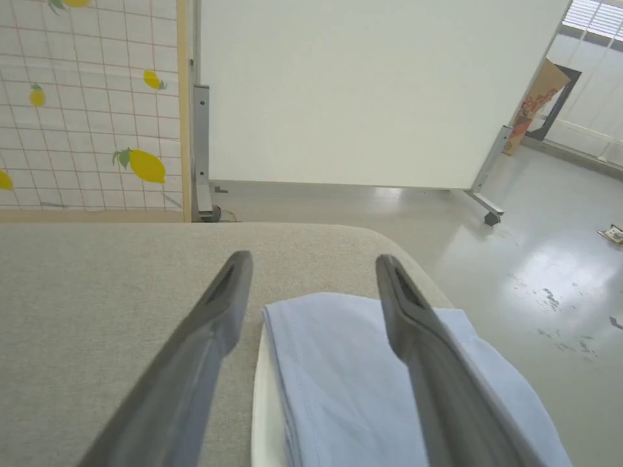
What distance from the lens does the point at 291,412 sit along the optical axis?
0.213 m

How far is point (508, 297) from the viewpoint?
94.6 cm

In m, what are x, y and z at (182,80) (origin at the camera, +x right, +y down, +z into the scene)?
(-0.287, -0.341, 0.701)

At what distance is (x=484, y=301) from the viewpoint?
0.916m

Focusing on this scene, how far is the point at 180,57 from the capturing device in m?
0.672

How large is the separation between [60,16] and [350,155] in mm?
841

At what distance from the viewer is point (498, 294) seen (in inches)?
37.55

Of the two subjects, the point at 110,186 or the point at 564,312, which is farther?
the point at 564,312

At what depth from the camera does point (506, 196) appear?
1.554m

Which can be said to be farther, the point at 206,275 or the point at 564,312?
the point at 564,312

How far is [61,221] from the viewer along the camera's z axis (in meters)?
0.806

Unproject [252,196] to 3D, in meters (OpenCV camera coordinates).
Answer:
(-0.212, -0.134, 1.165)

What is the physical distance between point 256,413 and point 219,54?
34.64 inches

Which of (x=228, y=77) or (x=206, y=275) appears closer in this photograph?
(x=206, y=275)

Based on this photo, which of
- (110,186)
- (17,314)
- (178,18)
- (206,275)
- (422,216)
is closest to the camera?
(17,314)

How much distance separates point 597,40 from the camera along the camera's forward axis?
2081 millimetres

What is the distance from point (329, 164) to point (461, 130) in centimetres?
51.2

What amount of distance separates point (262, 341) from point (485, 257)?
104.2cm

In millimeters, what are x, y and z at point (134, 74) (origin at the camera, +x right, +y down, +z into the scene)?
(-378, -341, 665)

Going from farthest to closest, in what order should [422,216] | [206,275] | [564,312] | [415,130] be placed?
[422,216] > [415,130] > [564,312] > [206,275]

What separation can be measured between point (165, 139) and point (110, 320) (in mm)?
619

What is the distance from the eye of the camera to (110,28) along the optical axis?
607mm

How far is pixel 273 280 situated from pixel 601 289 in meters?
1.218
